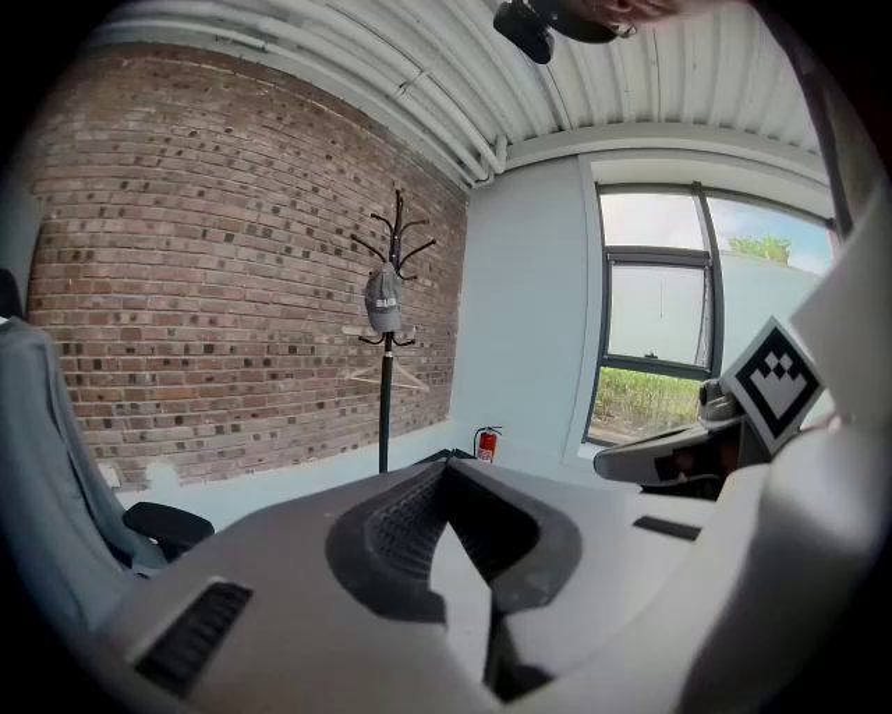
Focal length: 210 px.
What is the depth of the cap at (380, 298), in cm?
84.3
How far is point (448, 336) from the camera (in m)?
1.851
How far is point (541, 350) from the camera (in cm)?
150.0
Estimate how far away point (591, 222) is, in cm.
122.3
